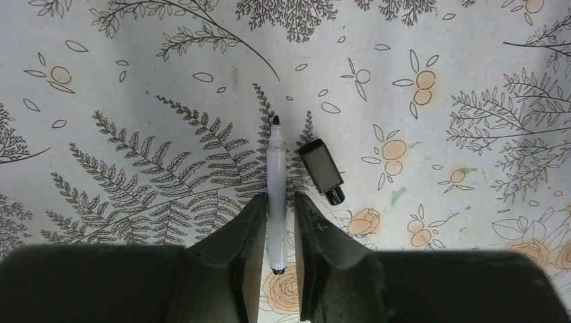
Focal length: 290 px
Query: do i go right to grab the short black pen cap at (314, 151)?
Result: yep
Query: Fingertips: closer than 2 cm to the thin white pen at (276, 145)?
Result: nope
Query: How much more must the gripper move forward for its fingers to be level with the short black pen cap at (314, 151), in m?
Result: 0.013 m more.
